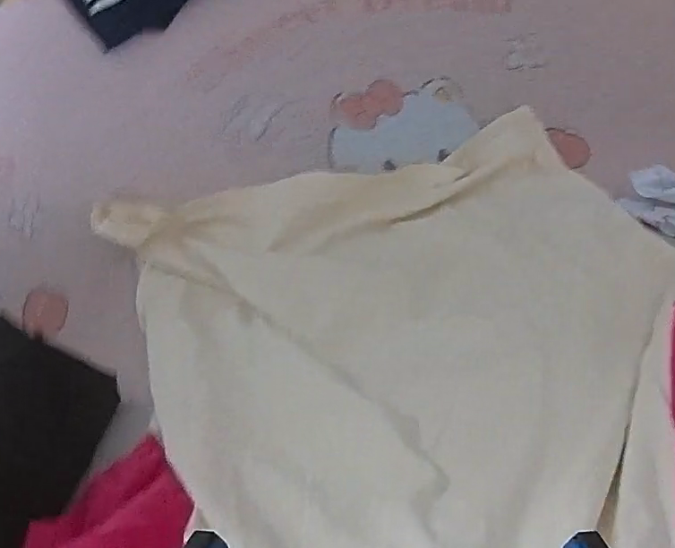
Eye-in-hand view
How far is point (615, 21) from me, looking through this camera (cm)? Answer in JSON.
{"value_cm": 57.1}
Who's farther from the camera here, point (626, 285) or point (447, 64)? Answer in JSON.
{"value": "point (447, 64)"}
depth from camera for point (410, 257)
Answer in cm. Answer in JSON.
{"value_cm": 50.2}
Could you estimate how far point (570, 26) is from the camera (cm)? Answer in JSON.
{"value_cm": 57.8}
Work out how far point (70, 272) is from the camera's viewpoint. Answer in cm. Answer in JSON.
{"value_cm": 61.5}
